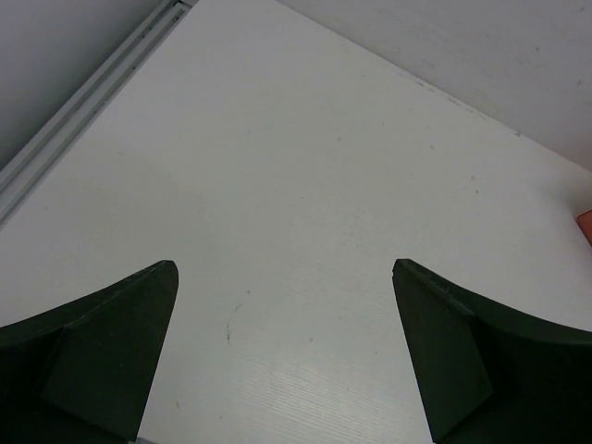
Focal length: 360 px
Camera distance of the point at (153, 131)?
46.2 cm

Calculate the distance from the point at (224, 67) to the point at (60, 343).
53.8 cm

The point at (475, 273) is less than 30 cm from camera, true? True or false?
False

